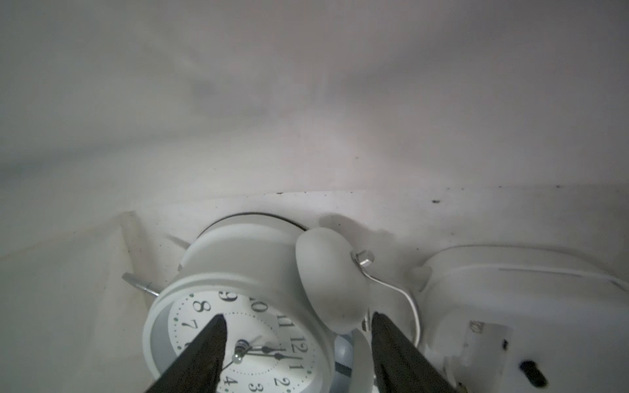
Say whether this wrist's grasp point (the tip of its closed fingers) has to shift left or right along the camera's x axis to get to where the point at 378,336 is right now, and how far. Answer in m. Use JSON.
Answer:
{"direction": "right", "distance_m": 0.030}

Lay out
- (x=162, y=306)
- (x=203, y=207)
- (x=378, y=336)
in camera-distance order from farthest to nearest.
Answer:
(x=203, y=207) → (x=162, y=306) → (x=378, y=336)

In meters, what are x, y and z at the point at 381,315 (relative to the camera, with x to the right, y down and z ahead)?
(0.032, 0.045, 0.091)

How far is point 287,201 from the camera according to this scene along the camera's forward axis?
13.0 cm

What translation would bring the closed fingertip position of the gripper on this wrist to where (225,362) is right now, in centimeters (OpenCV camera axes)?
(-4.9, 4.2, 3.9)

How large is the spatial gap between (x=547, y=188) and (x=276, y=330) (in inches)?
5.89

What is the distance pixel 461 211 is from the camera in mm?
115

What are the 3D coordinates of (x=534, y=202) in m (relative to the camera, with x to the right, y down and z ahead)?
(0.113, 0.002, 0.107)

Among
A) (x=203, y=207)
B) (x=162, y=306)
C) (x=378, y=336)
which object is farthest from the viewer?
(x=203, y=207)

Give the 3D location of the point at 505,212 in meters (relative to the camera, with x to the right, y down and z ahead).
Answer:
(0.102, 0.007, 0.111)

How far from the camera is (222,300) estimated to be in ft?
0.386

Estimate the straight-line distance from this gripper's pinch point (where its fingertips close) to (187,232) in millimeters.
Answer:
99

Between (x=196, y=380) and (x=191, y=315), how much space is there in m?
0.062

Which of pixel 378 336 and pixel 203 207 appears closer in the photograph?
pixel 378 336

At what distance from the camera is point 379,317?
9.3 cm

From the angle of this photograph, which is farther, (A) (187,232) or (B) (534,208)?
(A) (187,232)

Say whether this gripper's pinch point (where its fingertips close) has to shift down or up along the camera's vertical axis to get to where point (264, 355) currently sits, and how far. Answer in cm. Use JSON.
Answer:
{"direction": "down", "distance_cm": 3.5}

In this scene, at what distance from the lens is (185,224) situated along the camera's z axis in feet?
0.478

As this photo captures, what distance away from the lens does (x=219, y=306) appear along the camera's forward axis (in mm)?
120

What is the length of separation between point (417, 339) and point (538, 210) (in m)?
0.089

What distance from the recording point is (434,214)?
0.388 ft

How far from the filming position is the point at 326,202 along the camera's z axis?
0.126 metres

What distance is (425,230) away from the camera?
12.2 cm

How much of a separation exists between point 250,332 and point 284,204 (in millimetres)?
69

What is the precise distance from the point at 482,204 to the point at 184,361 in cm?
14.3
